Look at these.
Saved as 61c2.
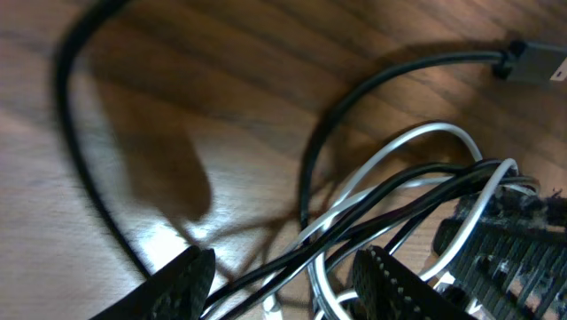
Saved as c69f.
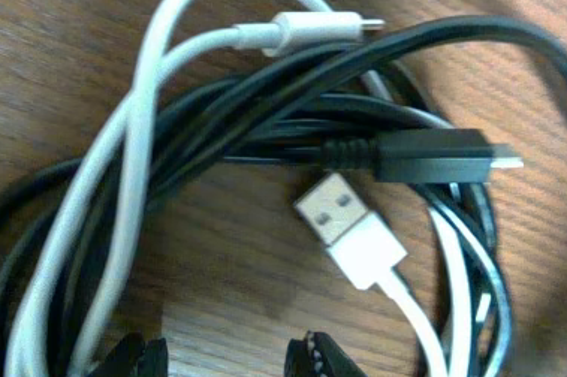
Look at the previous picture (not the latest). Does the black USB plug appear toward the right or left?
right

